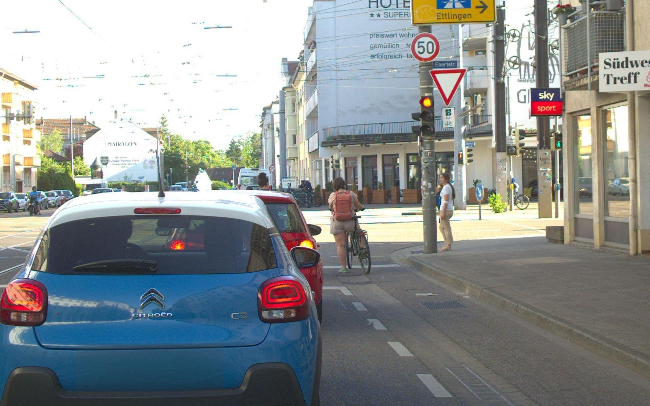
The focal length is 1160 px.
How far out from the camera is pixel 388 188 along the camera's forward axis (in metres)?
67.9

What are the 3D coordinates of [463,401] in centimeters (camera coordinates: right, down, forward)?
(102, 145, 836)

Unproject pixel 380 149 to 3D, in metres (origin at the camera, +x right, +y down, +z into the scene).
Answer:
(3.64, -3.07, 73.07)

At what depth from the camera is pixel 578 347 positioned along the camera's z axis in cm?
1070

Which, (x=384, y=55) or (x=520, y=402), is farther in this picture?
(x=384, y=55)

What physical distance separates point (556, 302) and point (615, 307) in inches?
35.0

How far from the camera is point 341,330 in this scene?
12347 millimetres

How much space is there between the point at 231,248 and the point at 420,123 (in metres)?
68.8

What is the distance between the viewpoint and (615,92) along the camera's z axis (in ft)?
58.4

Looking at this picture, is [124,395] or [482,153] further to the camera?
[482,153]

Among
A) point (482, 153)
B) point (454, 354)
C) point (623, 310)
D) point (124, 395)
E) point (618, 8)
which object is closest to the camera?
point (124, 395)

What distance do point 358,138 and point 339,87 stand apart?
526 cm

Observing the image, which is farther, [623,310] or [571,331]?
[623,310]

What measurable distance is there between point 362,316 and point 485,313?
1445 millimetres

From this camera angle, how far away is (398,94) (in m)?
74.1

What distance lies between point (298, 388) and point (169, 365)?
2.10ft

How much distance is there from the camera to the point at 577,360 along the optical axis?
989 cm

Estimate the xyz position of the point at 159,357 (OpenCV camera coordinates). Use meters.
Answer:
(-0.78, 0.75, 5.55)

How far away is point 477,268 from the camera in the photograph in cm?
1841

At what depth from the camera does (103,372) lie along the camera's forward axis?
17.6 ft

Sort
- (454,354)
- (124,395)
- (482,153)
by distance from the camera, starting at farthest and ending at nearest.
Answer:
(482,153), (454,354), (124,395)

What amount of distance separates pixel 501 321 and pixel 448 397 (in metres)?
4.38

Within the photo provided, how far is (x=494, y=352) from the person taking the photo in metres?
10.5
